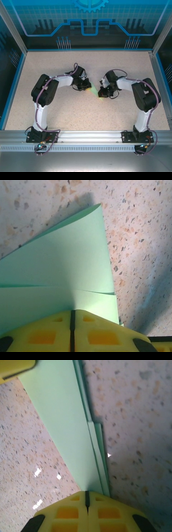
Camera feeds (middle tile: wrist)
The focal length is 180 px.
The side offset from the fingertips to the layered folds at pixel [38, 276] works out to 1.4 centimeters to the left.
